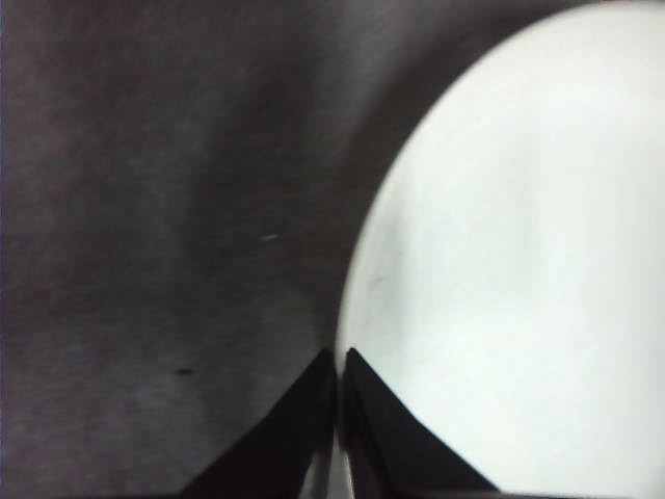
Would the point at (26, 233) be farther from the viewpoint than the point at (351, 377)? yes
In this picture, how far from the camera is the point at (118, 120)? No need to be exact. It's roughly 0.14 meters from the lens.
From where this photo was taken, how far away is the point at (559, 424)? No need to be exact. The camera is 0.16 meters from the point at (559, 424).
what depth is the point at (129, 190) at
No need to be exact. Depth: 0.14 meters.
Please give distance of the point at (351, 377) from the point at (37, 141). No need to be exact. I get 0.11 meters.
How far is the point at (559, 424) away from the point at (258, 198)? No need to be exact. My estimate is 0.12 meters.
Not the pixel distance, the real one: how far is the point at (26, 233) from the point at (129, 190)? No need to be exact. They're about 0.03 meters apart.
